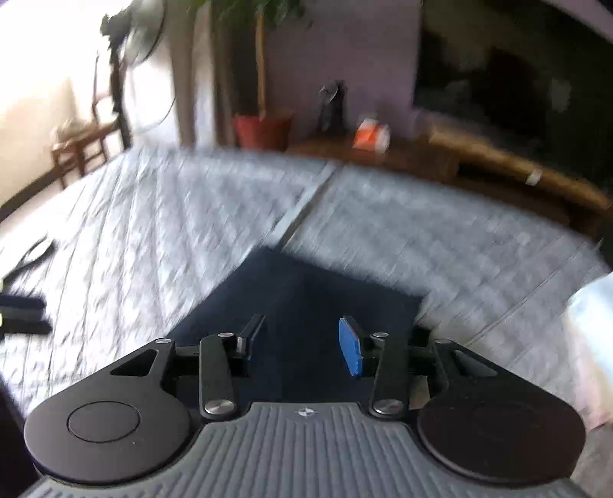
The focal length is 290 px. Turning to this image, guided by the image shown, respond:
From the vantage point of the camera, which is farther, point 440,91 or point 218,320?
point 440,91

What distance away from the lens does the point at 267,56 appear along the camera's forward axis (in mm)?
1186

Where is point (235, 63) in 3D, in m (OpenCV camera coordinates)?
(-0.354, -0.968, 1.168)

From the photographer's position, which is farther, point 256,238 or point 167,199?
point 167,199

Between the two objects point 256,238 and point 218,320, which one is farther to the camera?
point 256,238

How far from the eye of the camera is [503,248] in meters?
0.342

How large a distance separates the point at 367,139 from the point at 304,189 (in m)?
0.765

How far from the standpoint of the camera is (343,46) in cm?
107.5

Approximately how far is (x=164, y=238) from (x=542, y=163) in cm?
128.9

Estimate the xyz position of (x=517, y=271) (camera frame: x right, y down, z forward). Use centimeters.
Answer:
(28.3, 2.0, 30.8)

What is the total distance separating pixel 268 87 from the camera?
1.294m

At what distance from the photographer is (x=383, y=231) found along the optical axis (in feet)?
1.187

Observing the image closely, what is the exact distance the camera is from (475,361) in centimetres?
7.1

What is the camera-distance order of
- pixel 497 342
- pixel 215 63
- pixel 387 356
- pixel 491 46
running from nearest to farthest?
pixel 387 356 → pixel 497 342 → pixel 491 46 → pixel 215 63

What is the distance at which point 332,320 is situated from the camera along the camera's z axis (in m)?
0.250

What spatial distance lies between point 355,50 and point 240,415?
1445 millimetres

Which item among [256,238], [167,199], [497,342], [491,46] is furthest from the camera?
[491,46]

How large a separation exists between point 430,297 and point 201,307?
0.229 m

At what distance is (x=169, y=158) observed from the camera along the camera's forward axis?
55.8 centimetres

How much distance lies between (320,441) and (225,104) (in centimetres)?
140.2

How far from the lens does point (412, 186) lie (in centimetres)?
46.5

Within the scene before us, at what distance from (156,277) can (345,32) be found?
1.342 m

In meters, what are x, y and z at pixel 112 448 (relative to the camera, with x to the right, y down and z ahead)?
(-0.037, 0.037, 0.037)
